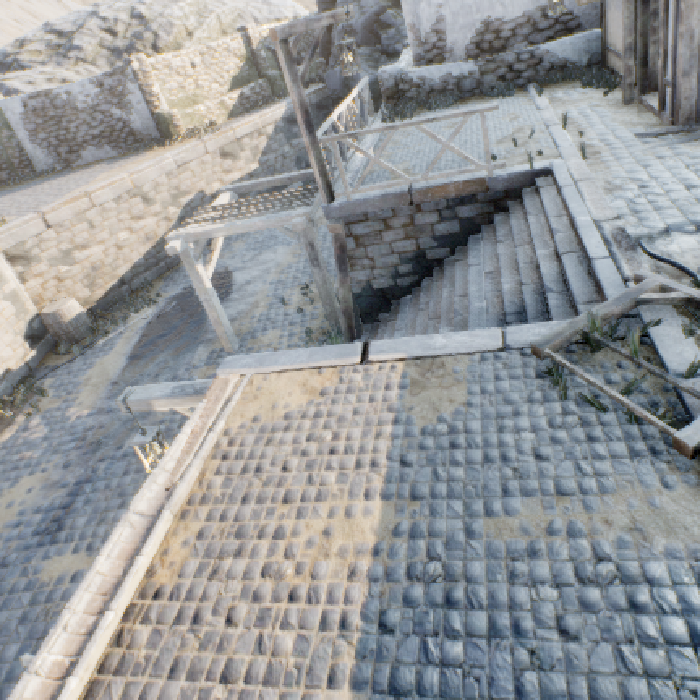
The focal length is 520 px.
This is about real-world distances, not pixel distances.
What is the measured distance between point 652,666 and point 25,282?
1640 centimetres

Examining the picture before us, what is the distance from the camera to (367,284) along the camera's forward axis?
405 inches

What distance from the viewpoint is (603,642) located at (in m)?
2.81

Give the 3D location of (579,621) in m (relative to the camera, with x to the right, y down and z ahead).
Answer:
(1.24, 1.44, 2.92)

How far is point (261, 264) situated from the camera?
53.4 feet

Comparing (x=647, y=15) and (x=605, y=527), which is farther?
(x=647, y=15)

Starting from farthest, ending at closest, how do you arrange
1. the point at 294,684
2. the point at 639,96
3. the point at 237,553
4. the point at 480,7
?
the point at 480,7
the point at 639,96
the point at 237,553
the point at 294,684

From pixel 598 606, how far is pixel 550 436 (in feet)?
4.04

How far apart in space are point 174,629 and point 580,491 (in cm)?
277

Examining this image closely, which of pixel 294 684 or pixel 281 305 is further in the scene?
pixel 281 305

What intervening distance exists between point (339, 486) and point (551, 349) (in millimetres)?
2117

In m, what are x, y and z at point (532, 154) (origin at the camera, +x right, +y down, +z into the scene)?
(3.24, -3.48, 8.70)

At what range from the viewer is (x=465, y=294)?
805 centimetres

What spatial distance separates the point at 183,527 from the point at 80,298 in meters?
14.0

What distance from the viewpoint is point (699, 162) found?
6.76m

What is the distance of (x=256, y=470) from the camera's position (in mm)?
4487

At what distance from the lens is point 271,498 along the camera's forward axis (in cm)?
421

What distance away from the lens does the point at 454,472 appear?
3.90m

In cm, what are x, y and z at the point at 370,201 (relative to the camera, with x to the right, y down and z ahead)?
(38, -270, 906)

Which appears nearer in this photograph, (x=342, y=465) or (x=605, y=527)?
(x=605, y=527)

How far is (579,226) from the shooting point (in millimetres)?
6192

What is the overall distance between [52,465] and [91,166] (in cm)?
1389

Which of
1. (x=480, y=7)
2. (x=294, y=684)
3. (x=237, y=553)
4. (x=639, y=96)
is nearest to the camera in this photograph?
(x=294, y=684)
